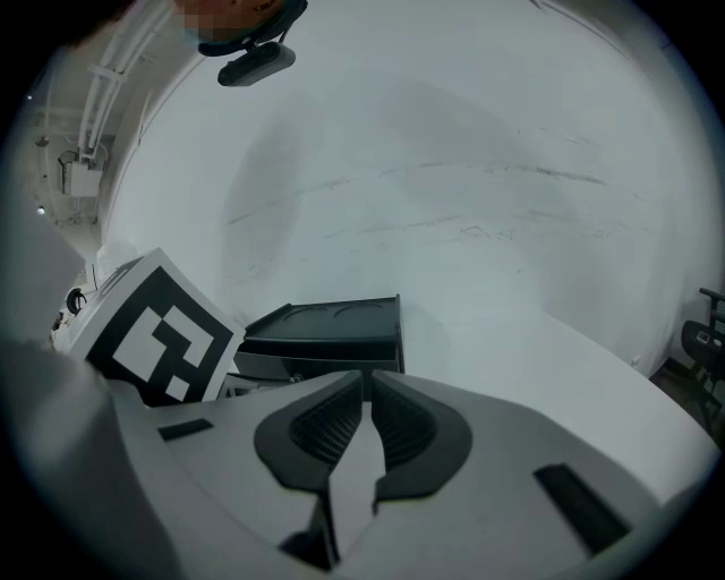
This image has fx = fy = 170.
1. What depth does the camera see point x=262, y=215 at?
Point x=262, y=215 sits about 33.9 cm away.
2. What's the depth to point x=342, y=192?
It's roughly 29.9 cm from the lens.
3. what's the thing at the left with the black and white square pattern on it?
a fiducial marker cube
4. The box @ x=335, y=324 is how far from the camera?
About 23.9 cm.
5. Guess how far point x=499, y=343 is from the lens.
The depth is 30.4 cm.
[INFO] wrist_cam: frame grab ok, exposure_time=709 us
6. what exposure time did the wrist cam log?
709 us
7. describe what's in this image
A fisheye view over a gripper with dark ribbed fingers, showing a black box-like object and a black and white marker on a white table against a white wall, with a chair at the right edge.
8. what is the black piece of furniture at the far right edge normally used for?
sitting on
